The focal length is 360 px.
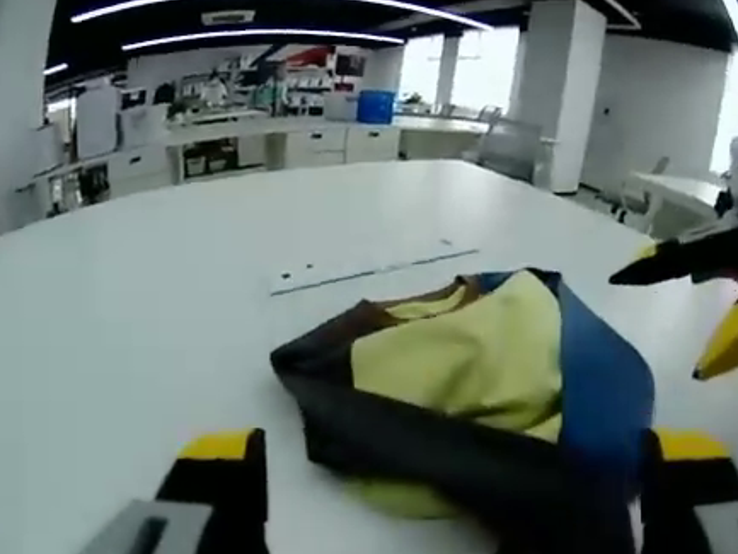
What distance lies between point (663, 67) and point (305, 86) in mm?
4959

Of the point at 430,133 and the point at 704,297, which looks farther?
the point at 430,133

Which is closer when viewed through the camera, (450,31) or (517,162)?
(517,162)

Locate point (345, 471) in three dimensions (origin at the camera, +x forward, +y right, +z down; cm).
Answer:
(19.1, -1.9, 11.3)

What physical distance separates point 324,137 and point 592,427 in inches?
89.38

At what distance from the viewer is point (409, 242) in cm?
49.7

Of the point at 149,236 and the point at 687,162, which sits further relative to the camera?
the point at 687,162

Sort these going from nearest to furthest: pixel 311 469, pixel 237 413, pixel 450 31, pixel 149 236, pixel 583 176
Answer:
pixel 311 469
pixel 237 413
pixel 149 236
pixel 583 176
pixel 450 31

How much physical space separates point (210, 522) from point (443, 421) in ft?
0.467

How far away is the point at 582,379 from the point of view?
7.57 inches

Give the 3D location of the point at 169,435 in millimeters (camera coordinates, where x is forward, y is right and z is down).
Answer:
(212, -150, 108)

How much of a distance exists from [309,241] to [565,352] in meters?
0.373

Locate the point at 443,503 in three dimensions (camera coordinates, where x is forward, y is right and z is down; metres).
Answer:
(0.164, 0.034, 0.123)

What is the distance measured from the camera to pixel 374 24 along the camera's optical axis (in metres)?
5.328

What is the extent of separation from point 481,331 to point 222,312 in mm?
255

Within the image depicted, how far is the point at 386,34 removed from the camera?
557.6 cm

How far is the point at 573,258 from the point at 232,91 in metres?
5.944

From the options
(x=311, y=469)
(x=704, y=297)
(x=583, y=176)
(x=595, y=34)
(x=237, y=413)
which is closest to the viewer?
(x=311, y=469)

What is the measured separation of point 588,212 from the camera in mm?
701

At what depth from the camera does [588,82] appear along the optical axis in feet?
10.681

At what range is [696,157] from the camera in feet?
8.745

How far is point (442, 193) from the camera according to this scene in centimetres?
74.6

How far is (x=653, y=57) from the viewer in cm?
276.6
